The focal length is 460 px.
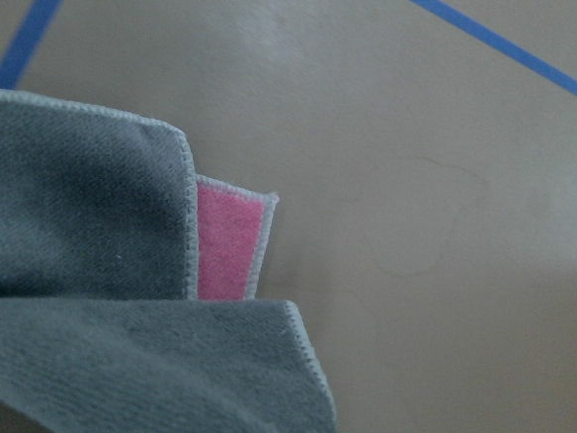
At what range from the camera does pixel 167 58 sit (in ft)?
0.708

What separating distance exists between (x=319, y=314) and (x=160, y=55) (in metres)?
0.147

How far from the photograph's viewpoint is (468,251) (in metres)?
0.264

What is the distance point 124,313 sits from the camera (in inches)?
6.55

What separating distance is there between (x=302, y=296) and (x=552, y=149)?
0.643 feet

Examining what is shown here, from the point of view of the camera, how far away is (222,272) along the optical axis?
0.210 metres

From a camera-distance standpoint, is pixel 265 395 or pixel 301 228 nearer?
pixel 265 395

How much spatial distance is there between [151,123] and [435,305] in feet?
0.577

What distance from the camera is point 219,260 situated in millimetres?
210

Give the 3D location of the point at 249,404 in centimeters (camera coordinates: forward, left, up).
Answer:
(15.6, 1.3, -6.4)

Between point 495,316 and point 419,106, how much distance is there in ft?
0.426

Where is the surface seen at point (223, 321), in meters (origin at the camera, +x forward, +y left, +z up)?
(0.179, 0.025, -0.041)

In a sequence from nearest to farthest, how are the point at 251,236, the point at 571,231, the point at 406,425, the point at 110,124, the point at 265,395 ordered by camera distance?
the point at 265,395 → the point at 110,124 → the point at 251,236 → the point at 406,425 → the point at 571,231

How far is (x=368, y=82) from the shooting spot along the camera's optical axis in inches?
9.95

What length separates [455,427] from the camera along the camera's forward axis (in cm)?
24.9

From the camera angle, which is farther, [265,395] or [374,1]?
[374,1]

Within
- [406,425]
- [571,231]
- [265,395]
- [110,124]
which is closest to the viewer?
[265,395]

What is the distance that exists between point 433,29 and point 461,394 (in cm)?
21.2

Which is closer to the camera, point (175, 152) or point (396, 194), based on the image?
point (175, 152)

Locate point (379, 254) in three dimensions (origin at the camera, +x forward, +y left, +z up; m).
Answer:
(0.244, -0.049, -0.020)

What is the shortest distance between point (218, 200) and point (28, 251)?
0.081 m

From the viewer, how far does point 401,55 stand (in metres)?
0.263

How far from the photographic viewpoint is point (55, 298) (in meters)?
0.179
